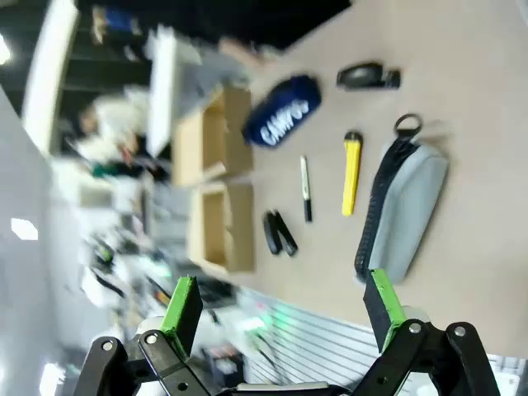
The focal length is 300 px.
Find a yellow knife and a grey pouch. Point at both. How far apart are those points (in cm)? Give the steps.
Yellow knife: at (351, 172), depth: about 50.3 cm
Grey pouch: at (404, 210), depth: about 36.1 cm
Difference across the image: about 7.1 cm
Depth difference = 50.3 - 36.1 = 14.2 cm
Straight-line distance = sqrt(difference across the image^2 + depth difference^2) = sqrt(7.1^2 + 14.2^2) = 15.9 cm
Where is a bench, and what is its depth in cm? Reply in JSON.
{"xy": [478, 124], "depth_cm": 30.9}
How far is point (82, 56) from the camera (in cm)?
485.9
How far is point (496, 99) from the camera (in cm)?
28.3
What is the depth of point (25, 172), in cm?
344.3
